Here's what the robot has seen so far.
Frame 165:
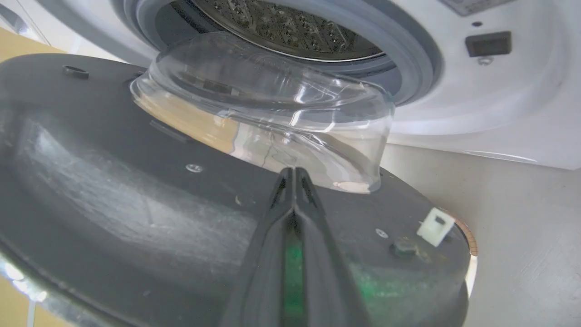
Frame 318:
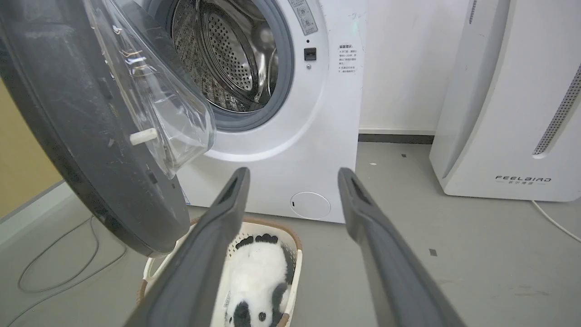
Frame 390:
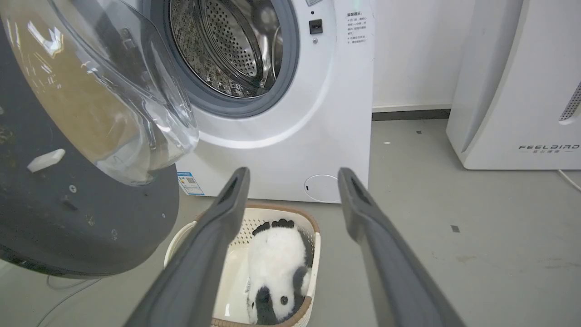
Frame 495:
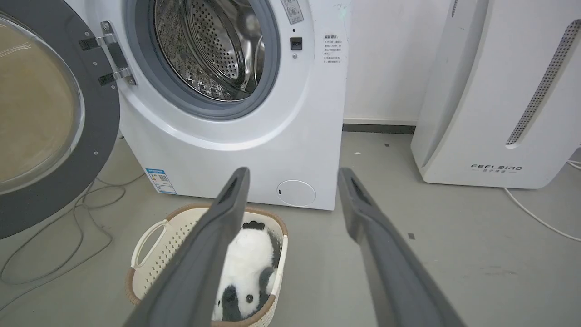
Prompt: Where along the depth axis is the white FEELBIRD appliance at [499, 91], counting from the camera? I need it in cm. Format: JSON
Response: {"estimate_cm": 52}

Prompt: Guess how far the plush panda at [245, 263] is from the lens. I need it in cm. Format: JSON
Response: {"estimate_cm": 45}

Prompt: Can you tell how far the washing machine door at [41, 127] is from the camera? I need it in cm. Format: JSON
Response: {"estimate_cm": 38}

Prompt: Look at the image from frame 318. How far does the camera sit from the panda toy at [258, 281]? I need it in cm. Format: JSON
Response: {"estimate_cm": 43}

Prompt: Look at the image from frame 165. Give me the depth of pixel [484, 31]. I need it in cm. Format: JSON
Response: {"estimate_cm": 12}

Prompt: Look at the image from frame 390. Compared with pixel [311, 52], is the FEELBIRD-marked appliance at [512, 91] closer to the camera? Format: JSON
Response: {"estimate": false}

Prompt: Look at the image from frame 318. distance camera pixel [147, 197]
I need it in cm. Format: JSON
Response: {"estimate_cm": 20}

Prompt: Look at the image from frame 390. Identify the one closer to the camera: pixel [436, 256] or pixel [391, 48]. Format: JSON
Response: {"estimate": "pixel [436, 256]"}

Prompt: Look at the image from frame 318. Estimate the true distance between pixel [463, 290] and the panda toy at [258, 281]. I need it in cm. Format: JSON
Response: {"estimate_cm": 47}

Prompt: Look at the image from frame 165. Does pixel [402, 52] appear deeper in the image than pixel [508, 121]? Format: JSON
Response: {"estimate": false}

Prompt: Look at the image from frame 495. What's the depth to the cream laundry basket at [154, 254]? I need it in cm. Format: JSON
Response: {"estimate_cm": 48}

